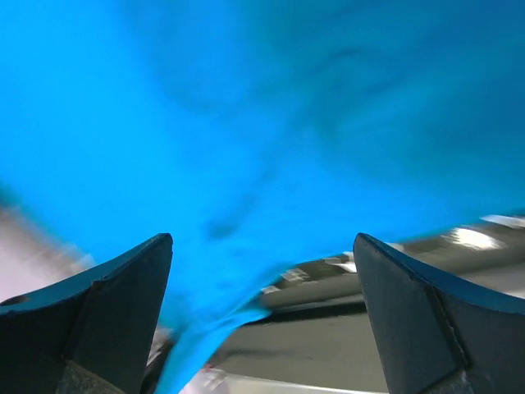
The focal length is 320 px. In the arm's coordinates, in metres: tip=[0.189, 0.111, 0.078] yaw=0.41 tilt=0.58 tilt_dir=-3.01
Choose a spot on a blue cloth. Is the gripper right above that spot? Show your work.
Blue cloth: at (261, 130)
Spot straight below the gripper: (321, 171)
Offset right in the picture ≈ -0.041 m
Offset up in the picture ≈ 0.017 m
Picture right, in the arm's axes = (cos(yaw), sin(yaw)) = (cos(0.41), sin(0.41)) = (0.917, 0.399)
Picture up, in the arm's axes = (-sin(yaw), cos(yaw)) = (-0.399, 0.917)
Move = offset right * picture right + offset up * picture up = -0.041 * (0.917, 0.399) + 0.017 * (-0.399, 0.917) = (-0.044, -0.001) m
Goal = tip + move = (0.189, 0.111) + (-0.044, -0.001) = (0.145, 0.110) m
Length of the move = sqrt((-0.044)^2 + (-0.001)^2) = 0.044 m
Lined up (within 0.02 m)? 0.044 >= 0.02, so no
